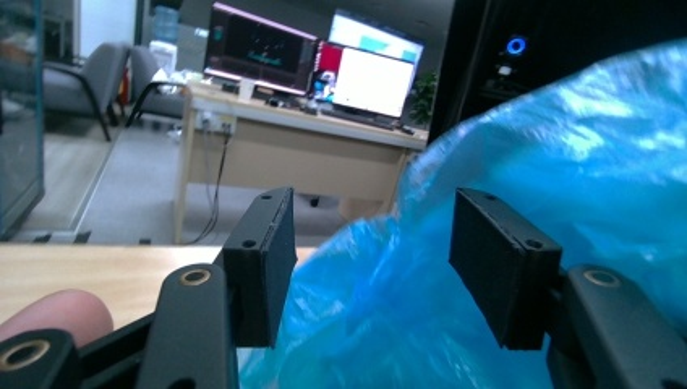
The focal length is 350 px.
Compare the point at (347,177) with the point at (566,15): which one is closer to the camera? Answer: point at (566,15)
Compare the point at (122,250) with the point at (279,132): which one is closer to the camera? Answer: point at (122,250)
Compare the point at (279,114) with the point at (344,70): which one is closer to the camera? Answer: point at (279,114)
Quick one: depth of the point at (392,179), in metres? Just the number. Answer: 2.15
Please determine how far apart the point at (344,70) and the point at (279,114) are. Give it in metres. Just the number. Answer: 0.73
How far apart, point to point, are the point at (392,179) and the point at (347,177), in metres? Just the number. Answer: 0.31
